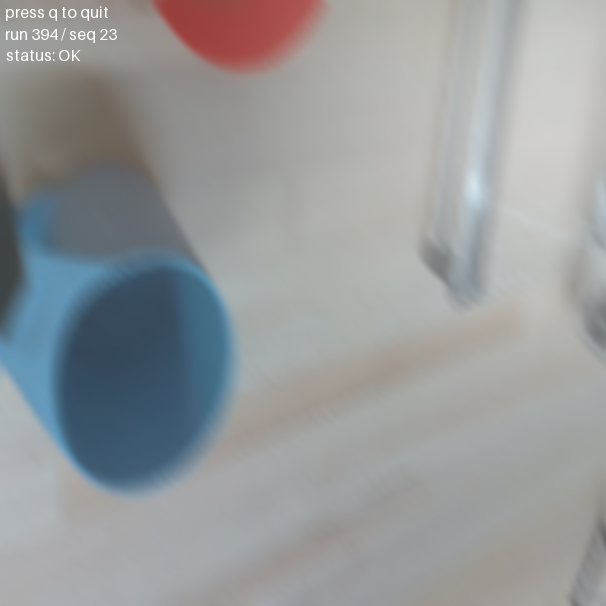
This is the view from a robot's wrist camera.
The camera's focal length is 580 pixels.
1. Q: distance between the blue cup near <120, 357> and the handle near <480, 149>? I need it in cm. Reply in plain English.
The 3D distance between the blue cup near <120, 357> and the handle near <480, 149> comes to 25.1 cm.
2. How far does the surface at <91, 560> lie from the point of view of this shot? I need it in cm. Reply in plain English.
From the viewpoint of this photo, the surface at <91, 560> is 39.2 cm away.
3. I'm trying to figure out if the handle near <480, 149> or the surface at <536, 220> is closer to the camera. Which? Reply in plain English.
Of the handle near <480, 149> and the surface at <536, 220>, the camera is closer to the handle near <480, 149>.
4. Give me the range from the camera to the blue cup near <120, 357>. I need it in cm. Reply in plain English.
The blue cup near <120, 357> has a depth from the camera of 34.0 cm.
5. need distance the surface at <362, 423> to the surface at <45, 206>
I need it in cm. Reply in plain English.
From the surface at <362, 423> to the surface at <45, 206> it is 27.4 cm.
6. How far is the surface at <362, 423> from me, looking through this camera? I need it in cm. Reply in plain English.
From the viewpoint of this photo, the surface at <362, 423> is 47.4 cm away.
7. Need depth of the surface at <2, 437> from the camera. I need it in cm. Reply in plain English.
Along the camera's viewing axis, the surface at <2, 437> is 34.0 cm out.
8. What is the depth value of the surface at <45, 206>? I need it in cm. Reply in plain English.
The distance from the camera to the surface at <45, 206> is 29.8 cm.
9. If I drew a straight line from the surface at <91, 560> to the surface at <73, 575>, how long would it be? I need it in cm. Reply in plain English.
The real-world distance between the surface at <91, 560> and the surface at <73, 575> is approximately 1.3 cm.
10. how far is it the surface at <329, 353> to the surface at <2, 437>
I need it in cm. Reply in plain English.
The estimated distance from the surface at <2, 437> to the surface at <329, 353> is 21.7 cm.
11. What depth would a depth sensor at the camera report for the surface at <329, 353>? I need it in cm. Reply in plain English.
From where the picture was taken, the surface at <329, 353> is about 43.5 cm away.
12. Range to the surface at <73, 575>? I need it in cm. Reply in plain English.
The distance from the camera to the surface at <73, 575> comes out to 38.9 cm.
